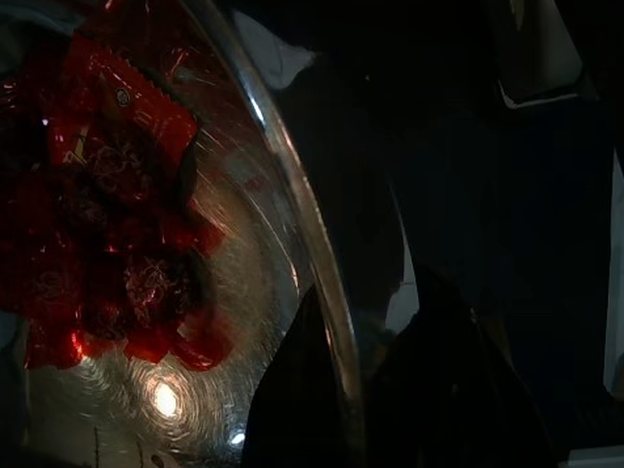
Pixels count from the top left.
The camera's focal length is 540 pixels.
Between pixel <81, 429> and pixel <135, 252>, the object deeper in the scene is pixel <81, 429>.
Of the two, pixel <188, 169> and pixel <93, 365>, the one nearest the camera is pixel <188, 169>.
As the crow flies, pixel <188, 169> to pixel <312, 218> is 0.082 m.
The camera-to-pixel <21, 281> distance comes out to 0.155 m.
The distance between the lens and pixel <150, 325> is 0.145 m.
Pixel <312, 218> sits 0.063 m from the camera.
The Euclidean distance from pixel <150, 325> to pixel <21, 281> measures 0.041 m.
